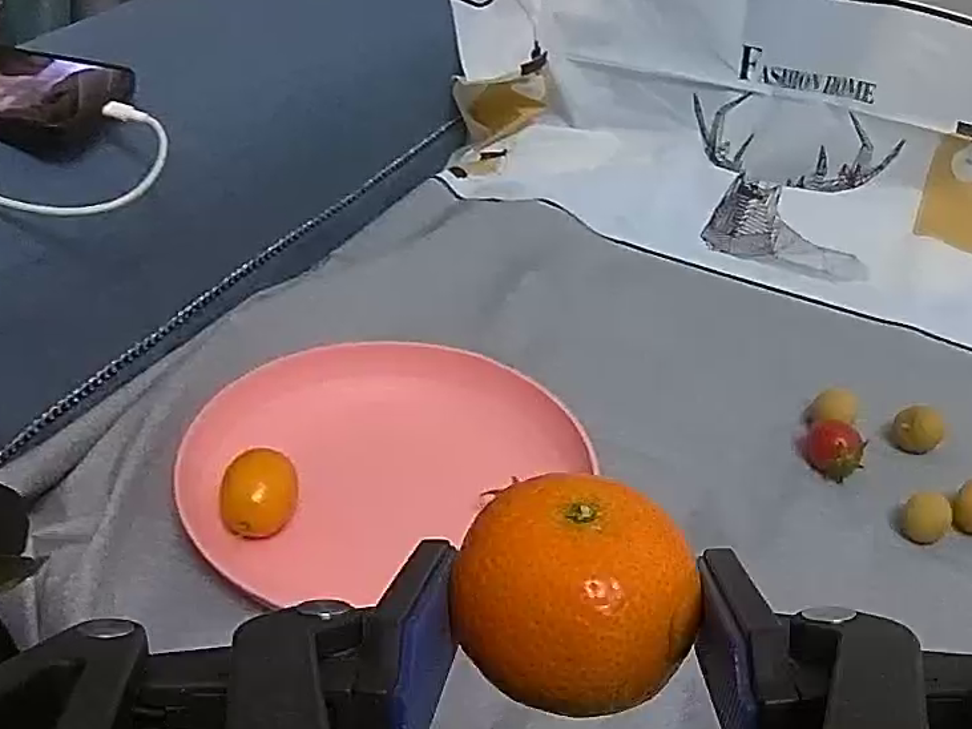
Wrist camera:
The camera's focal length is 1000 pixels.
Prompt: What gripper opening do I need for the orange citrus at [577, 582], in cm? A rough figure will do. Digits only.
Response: 3

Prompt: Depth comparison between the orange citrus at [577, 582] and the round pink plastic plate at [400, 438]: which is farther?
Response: round pink plastic plate

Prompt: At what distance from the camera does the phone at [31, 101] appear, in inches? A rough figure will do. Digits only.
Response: 17

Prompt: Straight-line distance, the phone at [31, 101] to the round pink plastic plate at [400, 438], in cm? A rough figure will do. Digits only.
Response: 25

